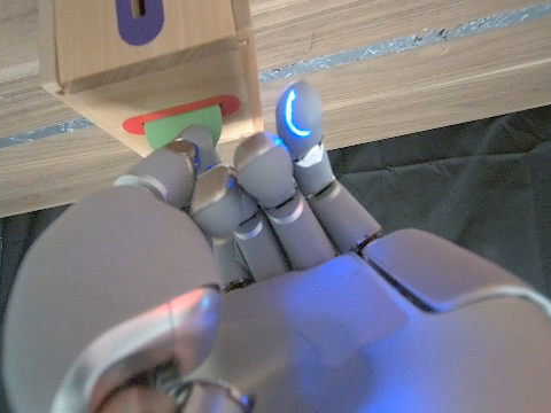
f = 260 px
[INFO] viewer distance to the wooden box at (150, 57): 0.090 meters
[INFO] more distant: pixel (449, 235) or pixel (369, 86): Pixel (449, 235)
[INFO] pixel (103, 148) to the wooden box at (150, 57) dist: 0.276 meters
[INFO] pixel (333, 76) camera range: 0.300 meters
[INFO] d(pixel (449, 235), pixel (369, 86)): 0.369 meters
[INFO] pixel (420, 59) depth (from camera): 0.315 meters
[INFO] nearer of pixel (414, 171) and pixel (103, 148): Pixel (103, 148)
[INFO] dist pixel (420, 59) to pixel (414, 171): 0.299 meters
